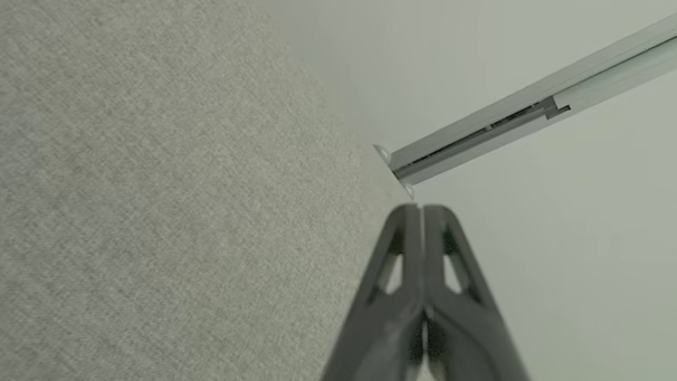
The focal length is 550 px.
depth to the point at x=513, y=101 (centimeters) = 74
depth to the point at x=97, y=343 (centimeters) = 18
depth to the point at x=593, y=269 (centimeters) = 86
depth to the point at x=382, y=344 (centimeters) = 7
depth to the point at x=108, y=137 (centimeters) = 22
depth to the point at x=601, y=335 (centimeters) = 93
